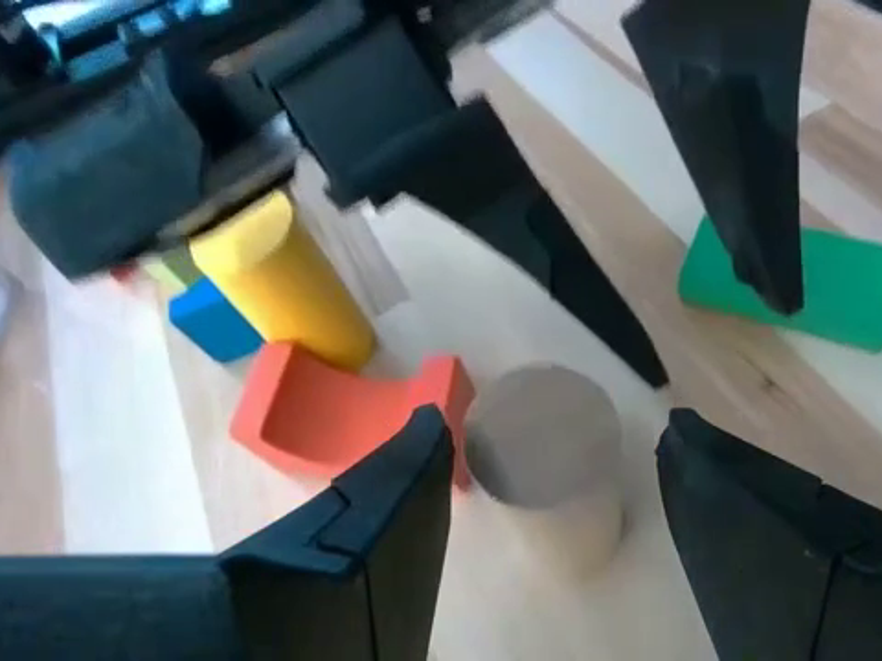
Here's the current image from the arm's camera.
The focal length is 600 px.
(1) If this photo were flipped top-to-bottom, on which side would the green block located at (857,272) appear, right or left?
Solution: Right.
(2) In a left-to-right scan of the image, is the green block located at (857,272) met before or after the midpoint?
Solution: After.
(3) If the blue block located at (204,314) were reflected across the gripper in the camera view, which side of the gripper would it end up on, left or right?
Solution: Right.
